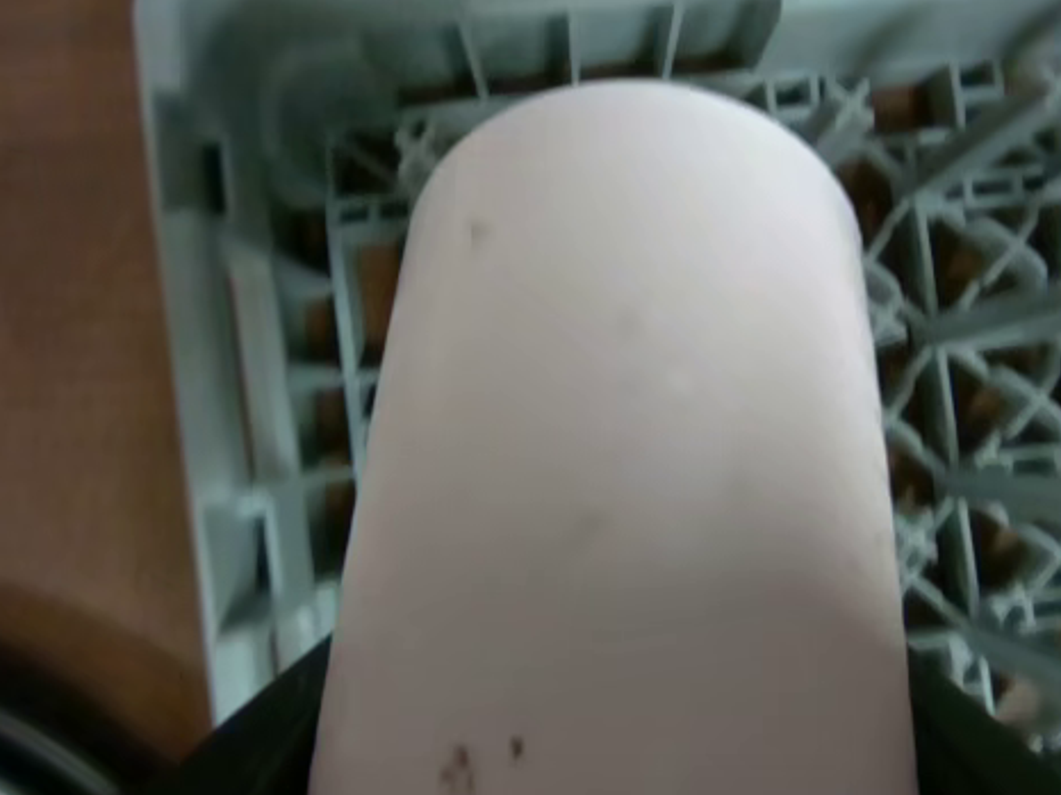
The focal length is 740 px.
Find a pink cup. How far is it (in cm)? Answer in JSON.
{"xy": [618, 420], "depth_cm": 7.7}
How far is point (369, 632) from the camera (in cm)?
7.9
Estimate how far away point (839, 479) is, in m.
0.083
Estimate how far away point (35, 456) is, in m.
0.262
